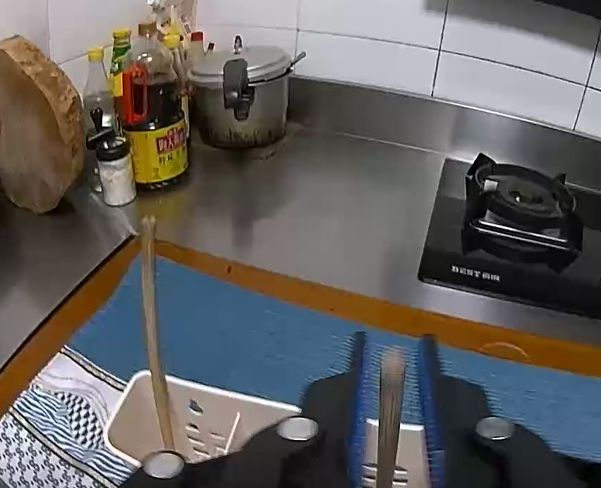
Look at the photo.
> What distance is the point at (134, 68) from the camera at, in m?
0.65 m
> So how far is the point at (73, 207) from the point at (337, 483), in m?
0.78 m
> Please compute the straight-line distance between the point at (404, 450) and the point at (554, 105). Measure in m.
0.84 m
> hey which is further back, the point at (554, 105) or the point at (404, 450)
the point at (554, 105)
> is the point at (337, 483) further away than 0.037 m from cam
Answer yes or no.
yes
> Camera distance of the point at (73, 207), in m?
0.71 m
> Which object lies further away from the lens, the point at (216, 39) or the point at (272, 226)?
the point at (216, 39)
